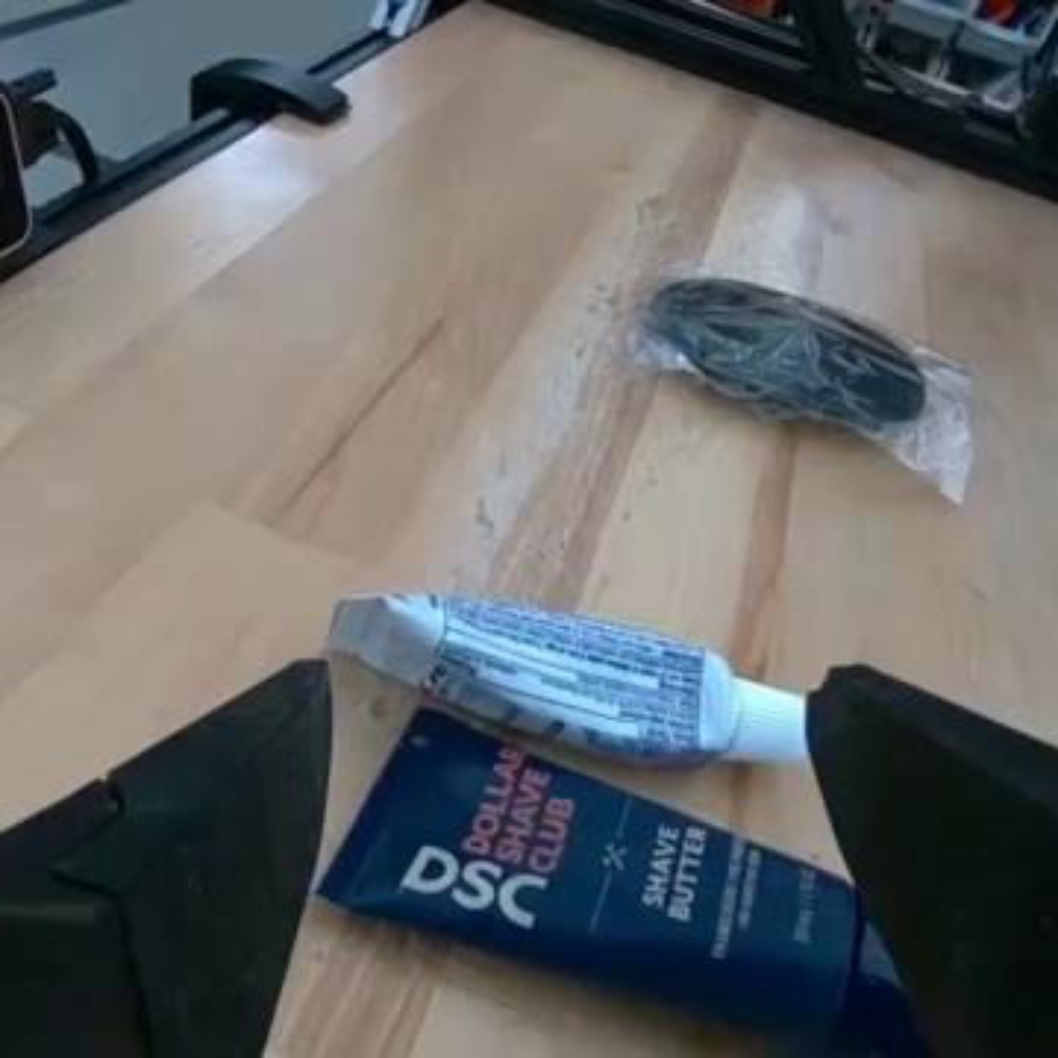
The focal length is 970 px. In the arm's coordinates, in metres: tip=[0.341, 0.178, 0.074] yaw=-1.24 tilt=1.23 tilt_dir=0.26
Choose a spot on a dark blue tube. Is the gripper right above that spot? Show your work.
Dark blue tube: at (506, 853)
Where the gripper would land: (451, 984)
Offset right in the image: about 0.006 m
Offset up in the image: about 0.016 m
Image right, in the arm's axes = (cos(yaw), sin(yaw)) = (cos(-1.24), sin(-1.24)) = (0.325, -0.946)
Image up, in the arm's axes = (-sin(yaw), cos(yaw)) = (0.946, 0.325)
Move = offset right * image right + offset up * image up = 0.006 * (0.325, -0.946) + 0.016 * (0.946, 0.325) = (0.017, 0.000) m
New position = tip + move = (0.341, 0.178) + (0.017, 0.000) = (0.358, 0.178) m
Length of the move = sqrt(0.017^2 + 0.000^2) = 0.017 m
Lined up (within 0.02 m)? 0.017 < 0.02, so yes
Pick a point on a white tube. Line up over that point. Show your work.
White tube: at (592, 680)
Where the gripper would land: (451, 984)
Offset right in the image: about 0.021 m
Offset up in the image: about 0.049 m
Image right, in the arm's axes = (cos(yaw), sin(yaw)) = (cos(-1.24), sin(-1.24)) = (0.325, -0.946)
Image up, in the arm's axes = (-sin(yaw), cos(yaw)) = (0.946, 0.325)
Move = offset right * image right + offset up * image up = 0.021 * (0.325, -0.946) + 0.049 * (0.946, 0.325) = (0.053, -0.004) m
New position = tip + move = (0.341, 0.178) + (0.053, -0.004) = (0.394, 0.174) m
Length of the move = sqrt(0.053^2 + (-0.004)^2) = 0.053 m
Lined up already (within 0.02 m)? 0.053 >= 0.02, so no
